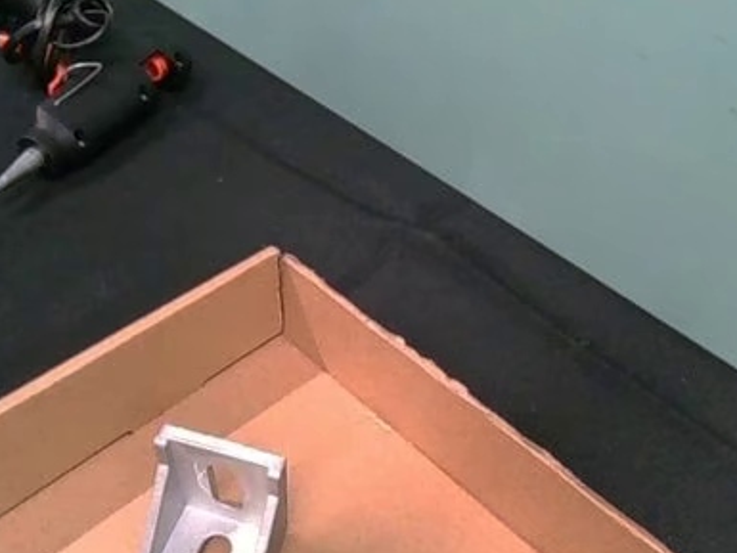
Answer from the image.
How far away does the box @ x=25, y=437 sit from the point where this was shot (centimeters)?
Approximately 21.4 cm
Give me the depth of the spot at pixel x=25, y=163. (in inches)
Approximately 12.6 in
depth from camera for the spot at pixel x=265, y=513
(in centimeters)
Approximately 20.1 cm
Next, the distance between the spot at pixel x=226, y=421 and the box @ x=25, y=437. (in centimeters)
Approximately 6.3 cm
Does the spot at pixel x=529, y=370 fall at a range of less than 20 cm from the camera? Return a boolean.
False
